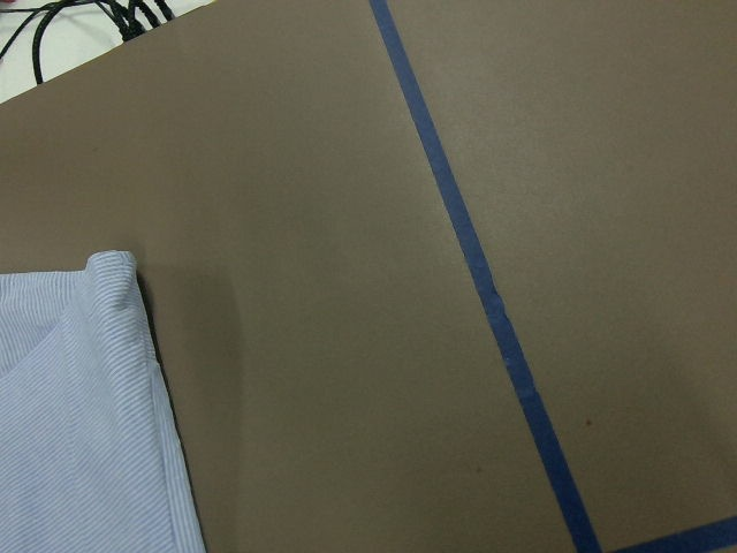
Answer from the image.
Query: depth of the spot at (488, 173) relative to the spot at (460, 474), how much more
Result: roughly 4.1 centimeters
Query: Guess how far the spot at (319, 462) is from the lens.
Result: roughly 27.2 centimeters
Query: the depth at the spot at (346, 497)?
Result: roughly 26.4 centimeters
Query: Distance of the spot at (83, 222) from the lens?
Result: roughly 35.6 centimeters
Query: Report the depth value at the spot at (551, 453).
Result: roughly 24.7 centimeters
